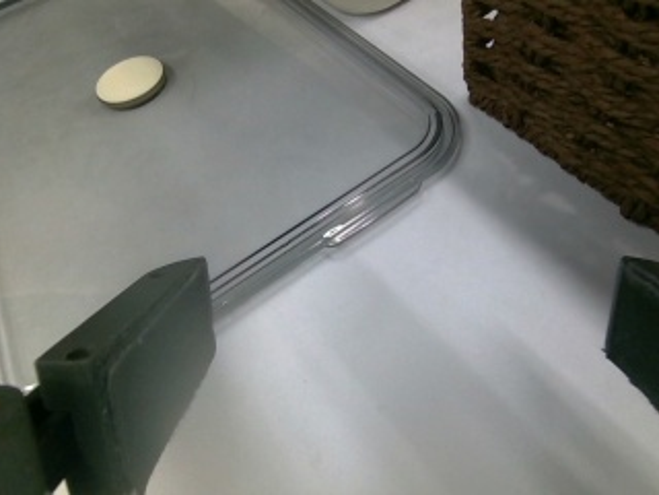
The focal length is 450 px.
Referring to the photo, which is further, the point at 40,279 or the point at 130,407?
the point at 40,279

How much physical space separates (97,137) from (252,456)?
0.17m

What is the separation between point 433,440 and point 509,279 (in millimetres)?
55

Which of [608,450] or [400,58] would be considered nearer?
[608,450]

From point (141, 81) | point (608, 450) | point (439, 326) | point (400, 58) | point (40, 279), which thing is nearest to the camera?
point (608, 450)

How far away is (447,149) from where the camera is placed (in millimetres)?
171

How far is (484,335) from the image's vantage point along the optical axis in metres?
0.13

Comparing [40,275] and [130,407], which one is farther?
[40,275]

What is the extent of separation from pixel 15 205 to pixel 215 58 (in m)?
0.12

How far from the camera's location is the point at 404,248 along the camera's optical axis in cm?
15.3

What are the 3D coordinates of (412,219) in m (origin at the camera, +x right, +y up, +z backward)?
(0.030, 0.010, -0.159)

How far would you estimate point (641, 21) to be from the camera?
4.08 inches

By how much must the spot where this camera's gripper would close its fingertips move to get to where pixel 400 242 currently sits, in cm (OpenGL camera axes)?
(0.6, 0.8, -4.3)

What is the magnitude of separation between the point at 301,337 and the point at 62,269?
0.10 meters

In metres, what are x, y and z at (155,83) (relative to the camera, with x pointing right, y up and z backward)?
(-0.085, 0.081, -0.229)

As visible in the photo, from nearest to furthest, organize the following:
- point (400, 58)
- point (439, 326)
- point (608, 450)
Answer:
1. point (608, 450)
2. point (439, 326)
3. point (400, 58)

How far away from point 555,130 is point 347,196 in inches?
3.03

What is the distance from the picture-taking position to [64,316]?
170 mm

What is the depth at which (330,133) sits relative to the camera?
0.622 ft

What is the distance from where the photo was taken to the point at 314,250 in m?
0.16

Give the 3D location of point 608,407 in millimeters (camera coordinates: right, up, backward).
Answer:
(75, -43, -113)

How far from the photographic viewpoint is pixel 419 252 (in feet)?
0.50

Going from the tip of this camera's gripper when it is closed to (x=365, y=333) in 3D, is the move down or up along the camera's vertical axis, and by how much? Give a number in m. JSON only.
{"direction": "down", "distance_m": 0.020}

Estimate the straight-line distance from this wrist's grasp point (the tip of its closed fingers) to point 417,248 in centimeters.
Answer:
4.3

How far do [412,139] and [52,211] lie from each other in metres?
0.16

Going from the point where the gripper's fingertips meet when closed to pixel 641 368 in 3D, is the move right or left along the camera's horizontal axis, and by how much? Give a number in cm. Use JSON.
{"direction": "right", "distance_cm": 3.9}

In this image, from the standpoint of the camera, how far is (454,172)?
166 millimetres
